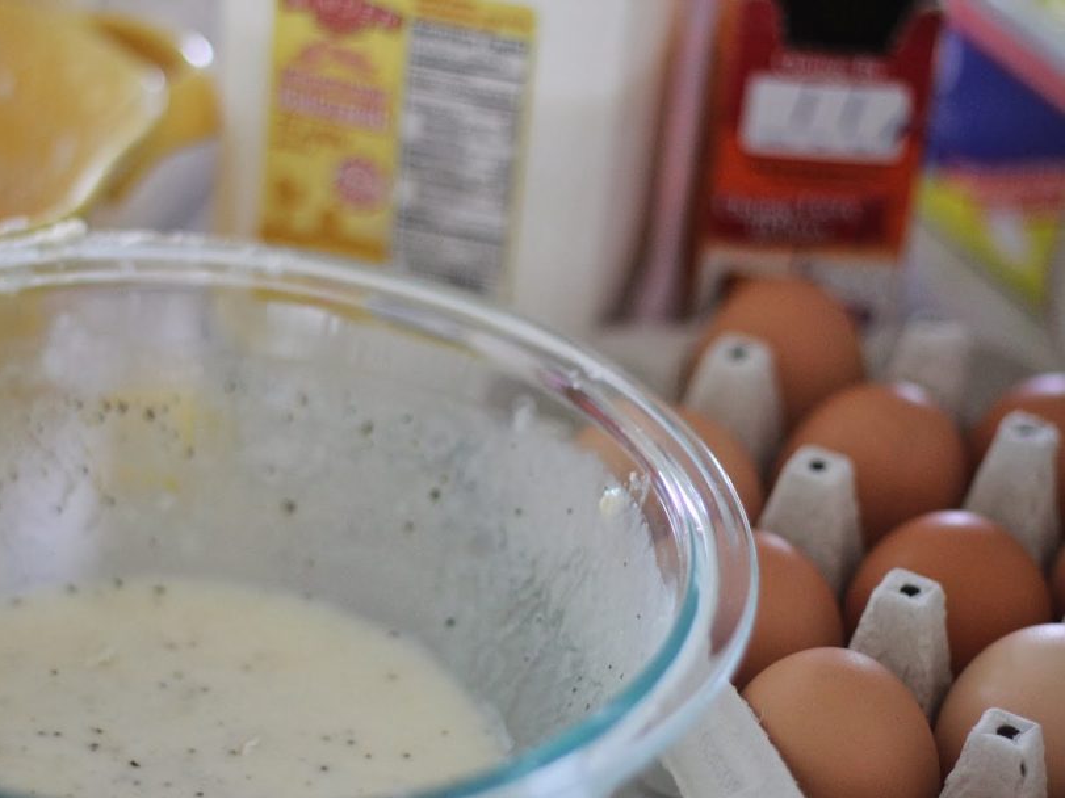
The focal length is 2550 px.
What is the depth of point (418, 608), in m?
0.635
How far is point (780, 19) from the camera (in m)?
0.723
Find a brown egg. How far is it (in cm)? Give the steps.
Pixel: (964, 576)
Edges: (867, 555), (1051, 601)
Apparent span = √((1051 - 867)² + (601 - 555)²) = 190 px
Real span ≈ 4.5 cm
Depth = focal length · real span / apparent span = 2550 · 4.5 / 190 = 60.4 cm
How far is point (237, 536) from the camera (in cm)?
64.8
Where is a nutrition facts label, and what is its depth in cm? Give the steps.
Pixel: (460, 154)
Edges: (452, 282), (465, 30)
Apparent span = √((465 - 452)² + (282 - 30)²) = 252 px
Real span ≈ 7.2 cm
Depth = focal length · real span / apparent span = 2550 · 7.2 / 252 = 72.9 cm
